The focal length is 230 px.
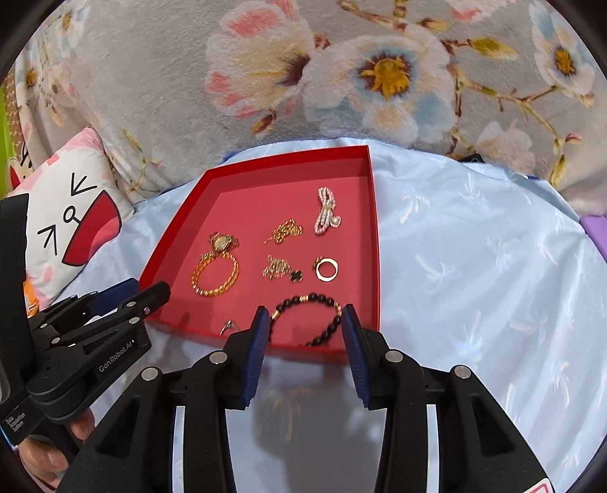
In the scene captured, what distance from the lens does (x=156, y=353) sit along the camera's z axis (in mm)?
200

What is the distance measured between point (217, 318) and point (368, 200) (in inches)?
8.44

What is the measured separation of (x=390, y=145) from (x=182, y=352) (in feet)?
1.202

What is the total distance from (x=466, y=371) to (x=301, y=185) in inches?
11.59

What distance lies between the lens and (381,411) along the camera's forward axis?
0.449 ft

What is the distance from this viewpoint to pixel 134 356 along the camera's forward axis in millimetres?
90

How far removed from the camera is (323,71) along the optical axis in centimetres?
23.9

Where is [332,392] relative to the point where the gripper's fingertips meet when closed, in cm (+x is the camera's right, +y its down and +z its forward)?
(2.0, 6.7, 2.6)

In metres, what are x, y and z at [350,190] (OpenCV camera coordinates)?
(0.057, -0.081, 0.286)

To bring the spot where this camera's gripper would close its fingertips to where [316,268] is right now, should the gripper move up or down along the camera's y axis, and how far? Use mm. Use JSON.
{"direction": "up", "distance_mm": 24}

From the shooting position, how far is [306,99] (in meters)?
0.281

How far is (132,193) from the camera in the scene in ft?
1.575

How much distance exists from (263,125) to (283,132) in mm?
34

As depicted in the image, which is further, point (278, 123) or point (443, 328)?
point (278, 123)

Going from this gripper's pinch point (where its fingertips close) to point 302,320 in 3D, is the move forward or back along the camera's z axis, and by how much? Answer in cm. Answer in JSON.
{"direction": "forward", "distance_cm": 7.0}

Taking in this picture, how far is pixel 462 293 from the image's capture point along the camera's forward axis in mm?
180

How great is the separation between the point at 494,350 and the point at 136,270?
45.8 centimetres

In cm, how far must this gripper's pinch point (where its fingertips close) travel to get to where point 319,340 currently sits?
6.4

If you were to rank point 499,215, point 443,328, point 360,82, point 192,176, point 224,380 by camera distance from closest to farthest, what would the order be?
point 224,380 < point 443,328 < point 499,215 < point 360,82 < point 192,176

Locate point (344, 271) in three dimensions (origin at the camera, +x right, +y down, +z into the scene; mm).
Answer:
(37, 16, 220)

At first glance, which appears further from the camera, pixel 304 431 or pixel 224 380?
pixel 304 431

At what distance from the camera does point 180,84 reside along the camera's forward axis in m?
0.258

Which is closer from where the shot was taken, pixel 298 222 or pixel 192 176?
pixel 298 222

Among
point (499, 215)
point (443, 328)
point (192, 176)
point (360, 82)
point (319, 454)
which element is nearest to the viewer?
point (319, 454)

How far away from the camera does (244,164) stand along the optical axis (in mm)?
309

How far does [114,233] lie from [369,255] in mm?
516

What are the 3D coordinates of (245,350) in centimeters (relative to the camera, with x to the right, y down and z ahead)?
(-2.4, 3.8, 8.5)
